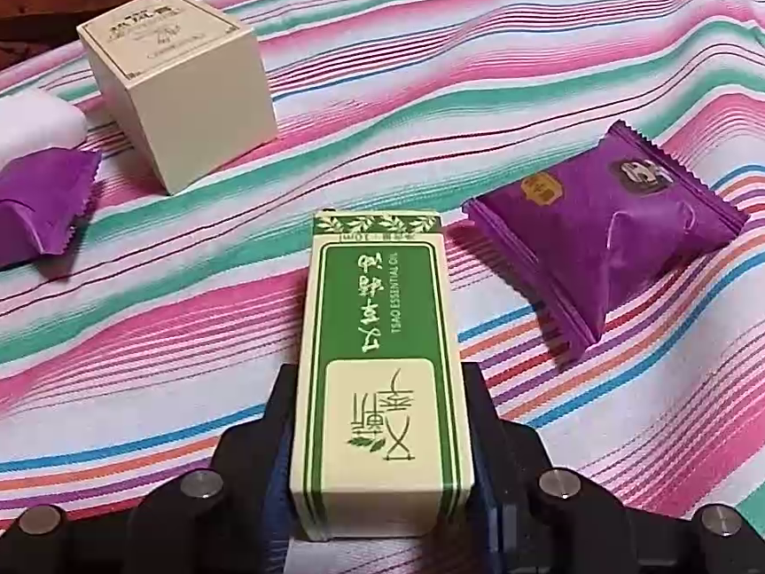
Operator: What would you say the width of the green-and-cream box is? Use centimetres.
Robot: 3.0 cm.
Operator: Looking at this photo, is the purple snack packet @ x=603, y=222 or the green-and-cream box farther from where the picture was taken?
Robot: The purple snack packet.
